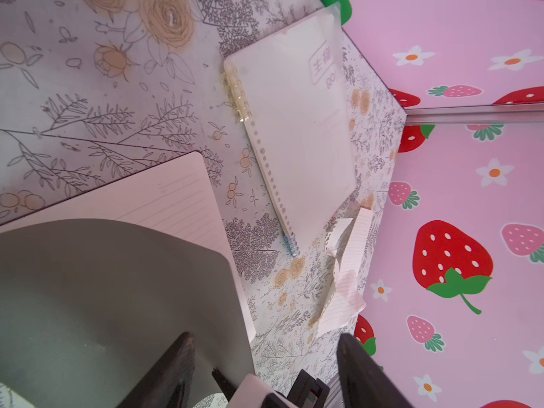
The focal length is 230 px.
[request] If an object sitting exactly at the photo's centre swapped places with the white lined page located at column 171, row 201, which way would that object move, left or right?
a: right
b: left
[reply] b: left
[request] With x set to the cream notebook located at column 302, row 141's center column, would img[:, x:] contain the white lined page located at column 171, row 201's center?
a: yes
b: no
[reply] b: no
